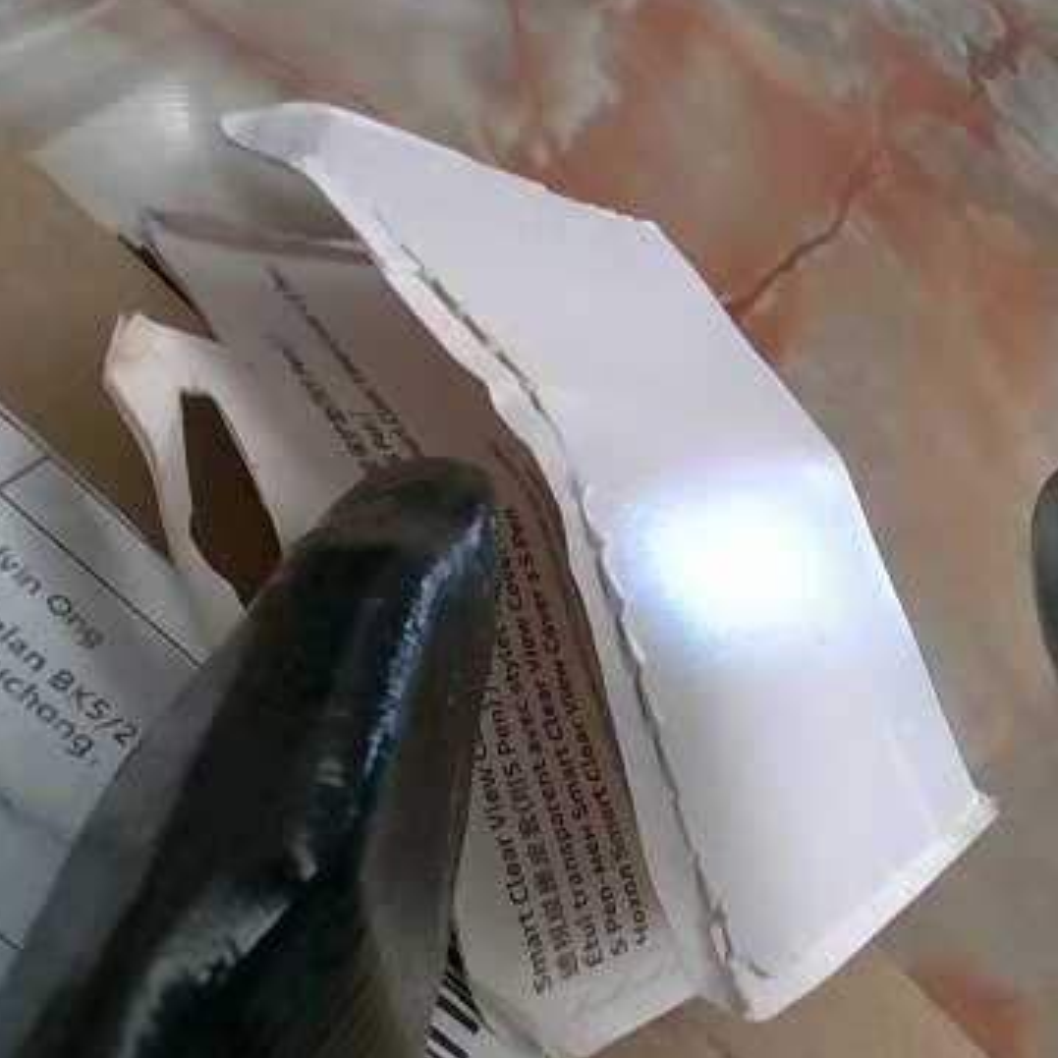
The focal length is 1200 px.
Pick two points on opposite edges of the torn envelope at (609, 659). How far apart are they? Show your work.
Real span ≈ 9.2 cm
Edges: (299, 238), (836, 967)
Span in the image = √((836 − 299)² + (967 − 238)²) = 905 px
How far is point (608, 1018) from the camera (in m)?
0.108
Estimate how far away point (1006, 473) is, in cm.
22.5
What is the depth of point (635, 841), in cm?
10.9
